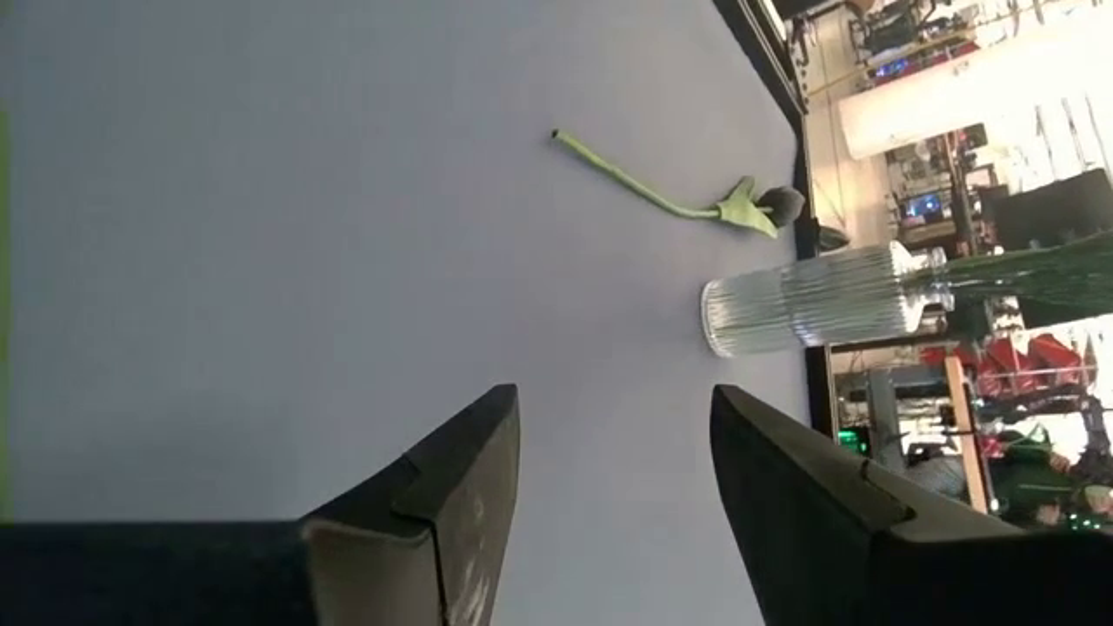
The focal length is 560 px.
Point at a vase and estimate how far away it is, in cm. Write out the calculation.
Pixel: (832, 298)
Edges: (818, 258), (832, 342)
Apparent size = sqrt((832 - 818)**2 + (342 - 258)**2) = 85 px
Actual size ~ 5.0 cm
Depth = focal length * actual size / apparent size = 560 * 5.0 / 85 = 32.9 cm
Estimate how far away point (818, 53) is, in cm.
356.6
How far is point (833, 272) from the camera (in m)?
0.321
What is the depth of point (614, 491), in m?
0.257
